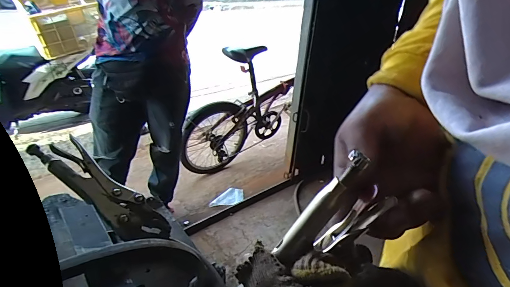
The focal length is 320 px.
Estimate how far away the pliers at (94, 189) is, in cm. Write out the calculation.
Edges: (26, 149), (170, 235)
Physical size across the view ≈ 18.5 cm
Size in pixels = sqrt((170 - 26)^2 + (235 - 149)^2) = 168 px
Distance from the camera = focal length * physical size / size in pixels = 320 * 18.5 / 168 = 35.2 cm
